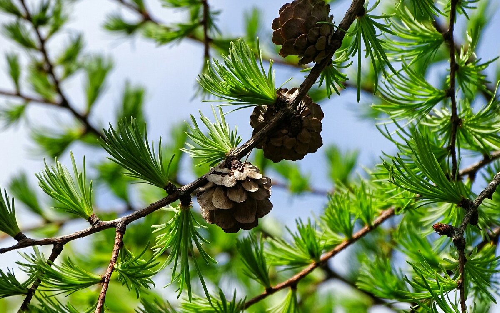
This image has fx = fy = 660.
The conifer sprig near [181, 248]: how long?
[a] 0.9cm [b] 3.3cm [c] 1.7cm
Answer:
[b]
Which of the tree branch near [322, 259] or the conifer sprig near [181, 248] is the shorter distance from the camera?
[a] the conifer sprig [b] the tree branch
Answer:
[a]
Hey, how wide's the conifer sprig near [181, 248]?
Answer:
2.0cm.
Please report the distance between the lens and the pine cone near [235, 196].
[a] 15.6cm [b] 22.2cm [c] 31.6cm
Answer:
[b]
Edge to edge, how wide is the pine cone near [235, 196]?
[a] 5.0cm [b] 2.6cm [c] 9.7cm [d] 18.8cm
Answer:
[b]
